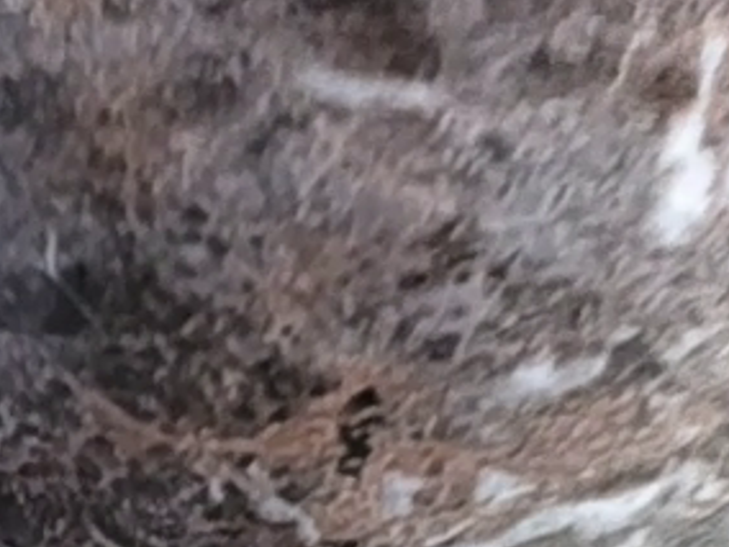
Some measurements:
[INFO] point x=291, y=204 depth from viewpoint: 106mm
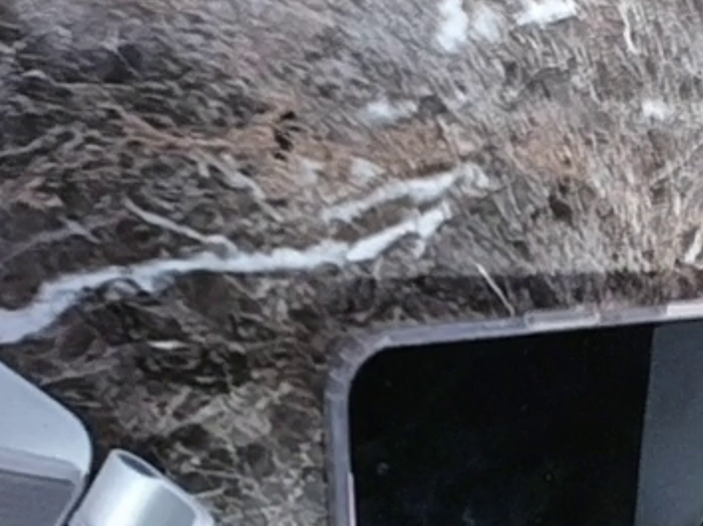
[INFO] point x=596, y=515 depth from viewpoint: 157mm
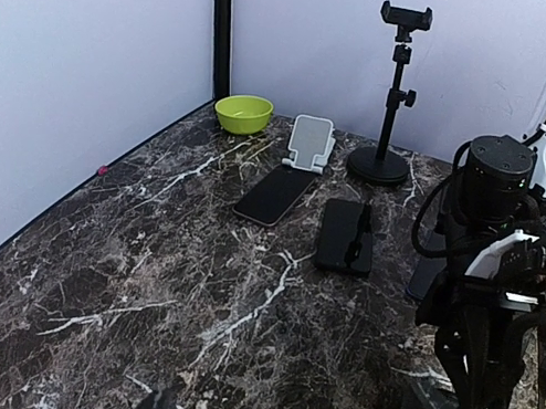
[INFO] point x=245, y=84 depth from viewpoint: 912mm
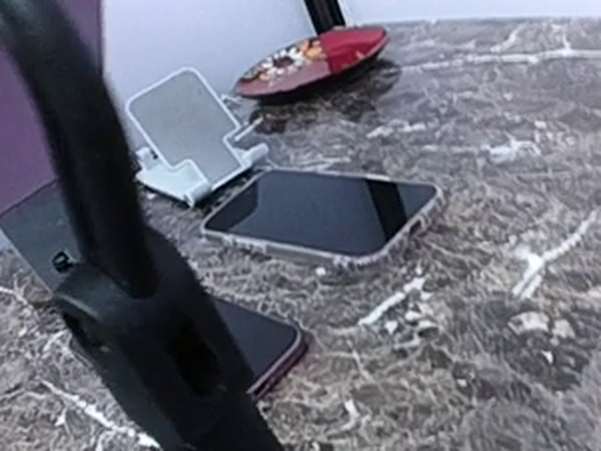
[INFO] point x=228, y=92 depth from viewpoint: 795mm
